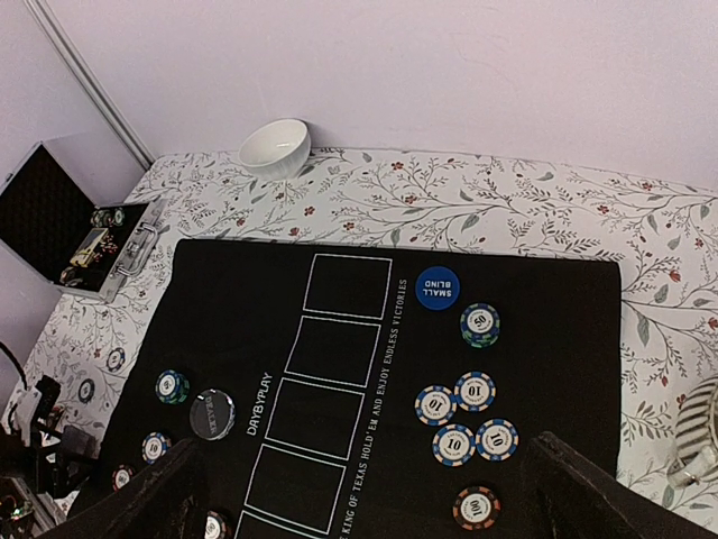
### Do you know how far the fingertips are from the blue-white chip at <497, 437>? Use cm.
27.0 centimeters

